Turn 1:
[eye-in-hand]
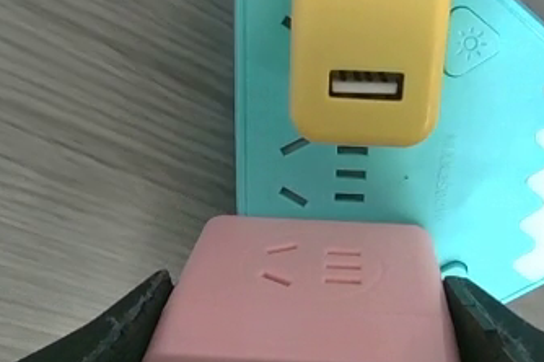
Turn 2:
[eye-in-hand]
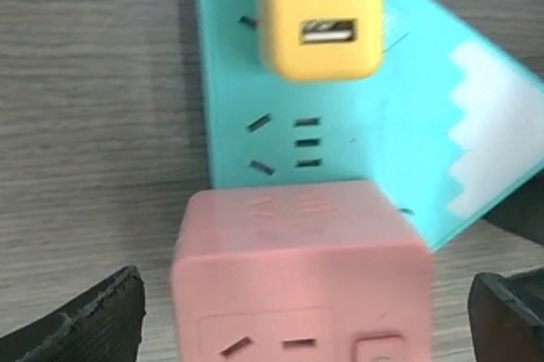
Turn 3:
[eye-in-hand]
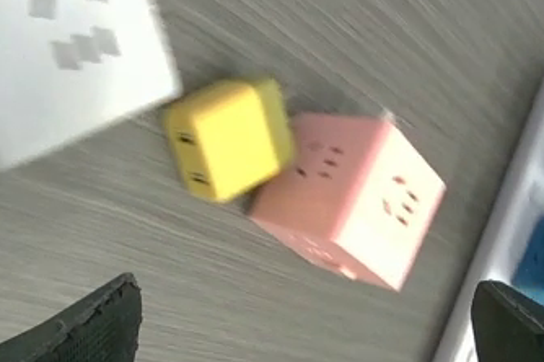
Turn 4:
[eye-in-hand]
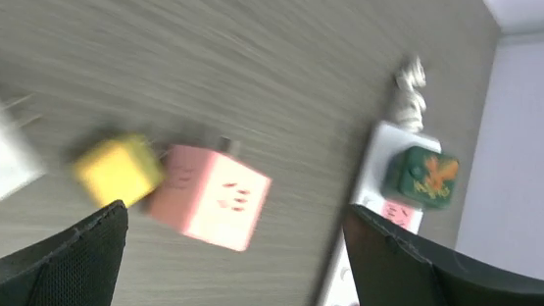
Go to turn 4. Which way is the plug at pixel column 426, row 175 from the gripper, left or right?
right
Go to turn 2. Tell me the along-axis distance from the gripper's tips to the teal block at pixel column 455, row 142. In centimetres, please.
6.3
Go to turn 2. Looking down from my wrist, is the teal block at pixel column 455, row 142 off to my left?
Nope
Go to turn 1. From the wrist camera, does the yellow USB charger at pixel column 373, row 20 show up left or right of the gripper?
right
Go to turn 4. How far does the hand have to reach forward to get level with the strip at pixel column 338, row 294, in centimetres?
7.7
